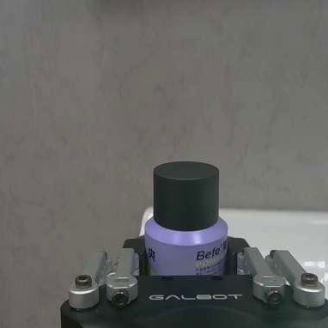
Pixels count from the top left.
Judging by eye, point (231, 14) is 13.7 in from the camera.
The depth of the black cap at (184, 216) is 6.7 in.
Judging by eye, point (81, 63) is 15.6 in from the camera.
From where the picture was taken, point (52, 101) is about 16.4 in away.
The camera is separated from point (45, 41) by 15.8 in.
The camera sees point (148, 50) at a depth of 14.7 in.
From the lens, point (89, 139) is about 16.4 in away.
